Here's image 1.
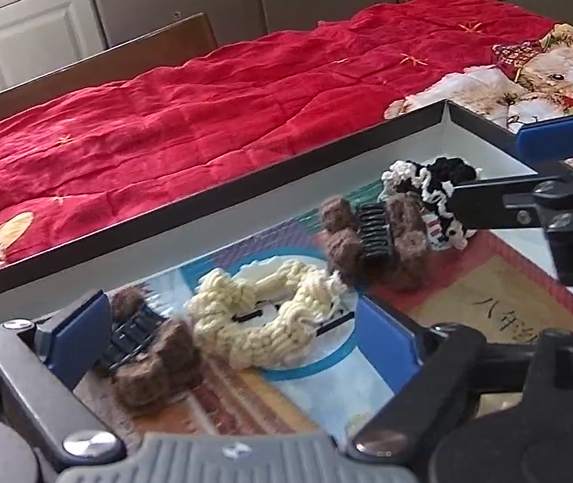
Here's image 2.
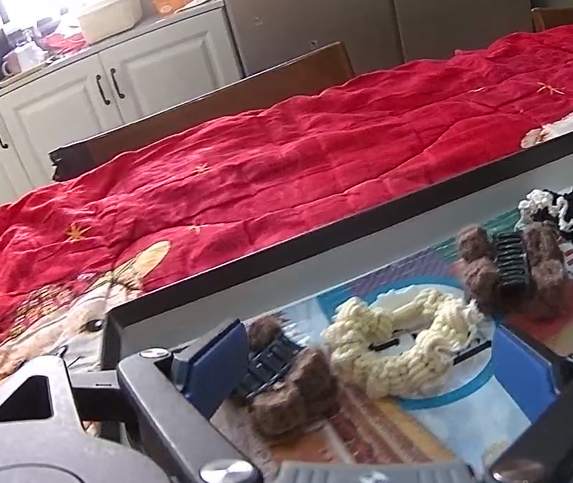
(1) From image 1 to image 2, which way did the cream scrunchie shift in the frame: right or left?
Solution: Right
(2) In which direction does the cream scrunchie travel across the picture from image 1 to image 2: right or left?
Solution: Right
